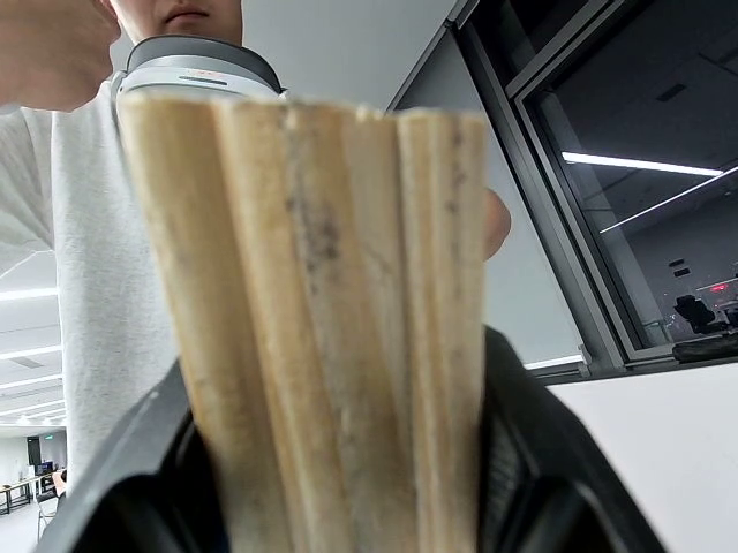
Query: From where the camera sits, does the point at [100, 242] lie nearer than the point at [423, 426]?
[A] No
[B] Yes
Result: A
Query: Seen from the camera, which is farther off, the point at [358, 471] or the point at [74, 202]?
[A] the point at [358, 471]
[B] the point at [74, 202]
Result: B
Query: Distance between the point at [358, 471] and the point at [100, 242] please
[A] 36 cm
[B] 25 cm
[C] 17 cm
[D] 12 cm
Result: A
